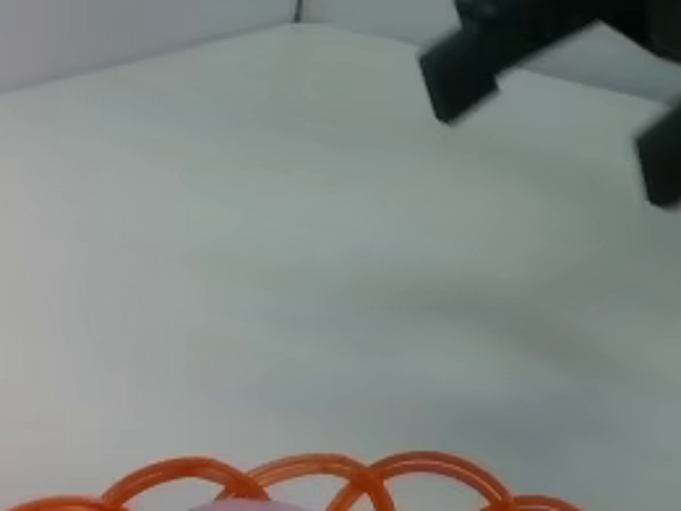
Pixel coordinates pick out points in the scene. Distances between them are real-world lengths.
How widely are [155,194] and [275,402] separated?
0.555 feet

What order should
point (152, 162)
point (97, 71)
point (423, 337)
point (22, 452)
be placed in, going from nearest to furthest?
1. point (22, 452)
2. point (423, 337)
3. point (152, 162)
4. point (97, 71)

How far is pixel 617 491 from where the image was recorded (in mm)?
411

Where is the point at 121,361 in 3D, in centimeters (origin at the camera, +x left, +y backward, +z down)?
(6.1, -45.4, 2.9)

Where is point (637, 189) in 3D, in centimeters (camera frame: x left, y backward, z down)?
(-12.6, -66.5, -2.8)

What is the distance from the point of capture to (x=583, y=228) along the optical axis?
60.9 centimetres

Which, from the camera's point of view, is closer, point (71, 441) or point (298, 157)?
point (71, 441)

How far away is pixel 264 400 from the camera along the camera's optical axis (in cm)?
44.1

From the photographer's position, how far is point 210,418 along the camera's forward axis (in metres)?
0.427

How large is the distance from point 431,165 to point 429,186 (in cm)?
2.9

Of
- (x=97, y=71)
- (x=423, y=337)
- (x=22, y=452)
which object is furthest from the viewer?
(x=97, y=71)

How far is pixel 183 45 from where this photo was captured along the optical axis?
2.591 feet

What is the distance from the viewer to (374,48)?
2.789 feet

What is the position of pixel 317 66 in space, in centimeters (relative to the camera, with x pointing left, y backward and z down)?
(1.2, -79.8, -9.5)

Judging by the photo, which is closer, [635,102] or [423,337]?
[423,337]

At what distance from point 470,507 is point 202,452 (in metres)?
0.069

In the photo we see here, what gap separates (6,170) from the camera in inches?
23.42

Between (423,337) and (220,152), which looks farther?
(220,152)

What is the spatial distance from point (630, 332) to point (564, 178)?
0.162 m

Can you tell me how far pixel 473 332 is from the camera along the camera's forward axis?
0.500 meters

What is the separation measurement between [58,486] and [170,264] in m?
0.150

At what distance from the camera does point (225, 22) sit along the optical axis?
816mm

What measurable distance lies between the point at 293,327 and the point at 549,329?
3.29 inches
